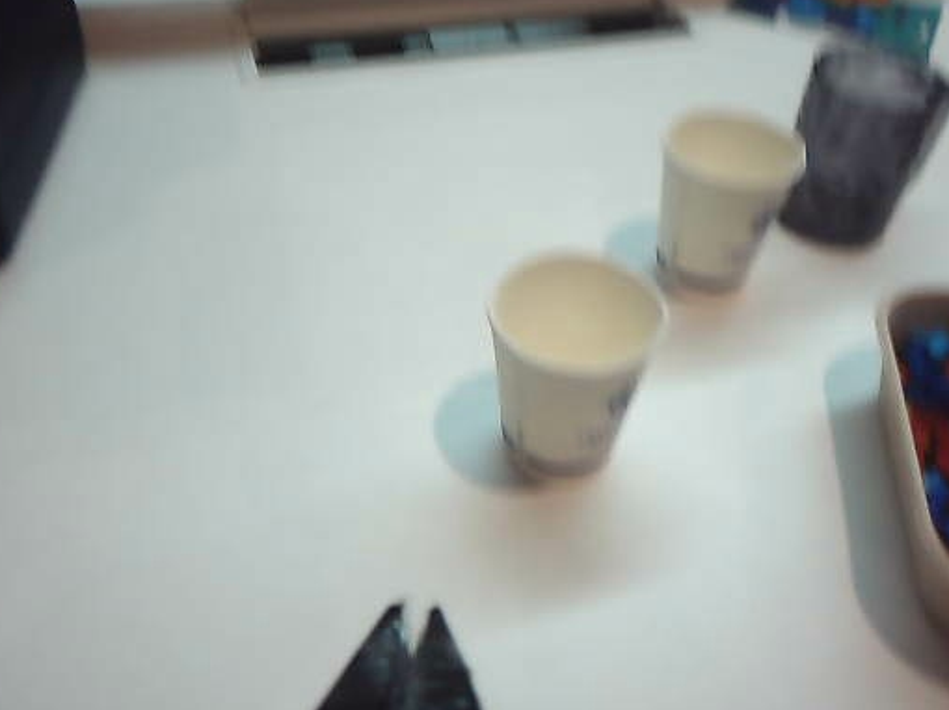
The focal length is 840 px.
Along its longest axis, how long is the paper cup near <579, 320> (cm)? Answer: 10 cm
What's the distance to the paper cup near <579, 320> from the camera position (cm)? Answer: 39 cm
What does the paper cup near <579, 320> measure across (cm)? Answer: 6 cm
